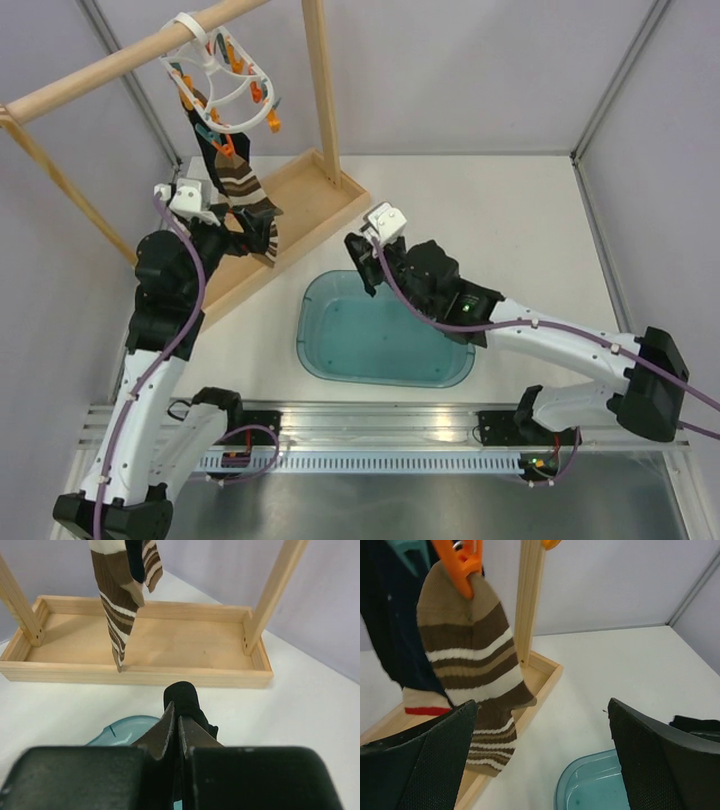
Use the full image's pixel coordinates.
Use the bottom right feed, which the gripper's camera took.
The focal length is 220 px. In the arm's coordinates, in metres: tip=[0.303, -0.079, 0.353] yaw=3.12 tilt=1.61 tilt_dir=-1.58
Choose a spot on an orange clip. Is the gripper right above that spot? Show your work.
Orange clip: pixel (461, 559)
Where the gripper would land: (515, 808)
Error right in the image ≈ -0.062 m
Error up in the image ≈ 0.070 m
Image right, in the arm's axes = (cos(yaw), sin(yaw)) = (cos(3.12), sin(3.12)) = (-1.000, 0.022)
Image up, in the arm's axes = (-sin(yaw), cos(yaw)) = (-0.022, -1.000)
Move = error right * image right + error up * image up = -0.062 * (-1.000, 0.022) + 0.070 * (-0.022, -1.000) = (0.060, -0.071) m
New position = tip + move = (0.303, -0.079) + (0.060, -0.071) = (0.363, -0.150) m
Distance to move = sqrt(0.060^2 + (-0.071)^2) = 0.093 m
Lined up (within 0.02 m)? 0.093 >= 0.02, so no
